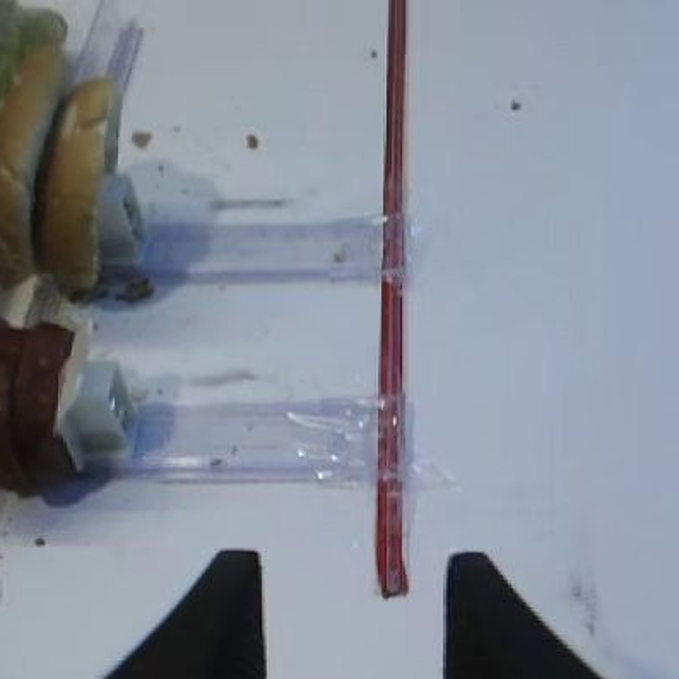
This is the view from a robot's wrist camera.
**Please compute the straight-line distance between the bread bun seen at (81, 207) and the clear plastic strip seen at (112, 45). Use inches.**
~9.4 inches.

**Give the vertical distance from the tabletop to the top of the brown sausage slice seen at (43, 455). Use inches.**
~2.2 inches.

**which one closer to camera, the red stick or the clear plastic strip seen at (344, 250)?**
The red stick.

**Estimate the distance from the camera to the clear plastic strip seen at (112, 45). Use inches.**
~20.7 inches.

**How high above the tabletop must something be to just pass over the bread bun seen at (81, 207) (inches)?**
~3.6 inches.

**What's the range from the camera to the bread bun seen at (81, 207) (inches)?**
~13.3 inches.

